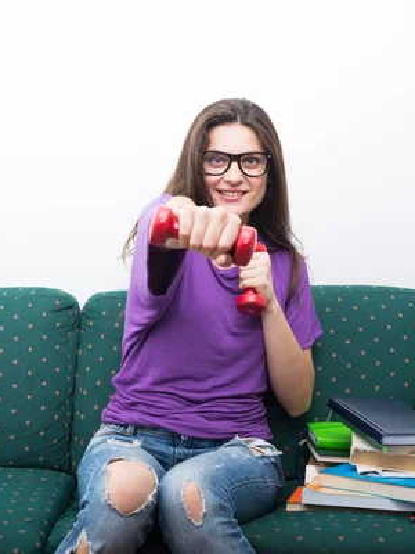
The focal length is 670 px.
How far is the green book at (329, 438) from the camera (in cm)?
150.7
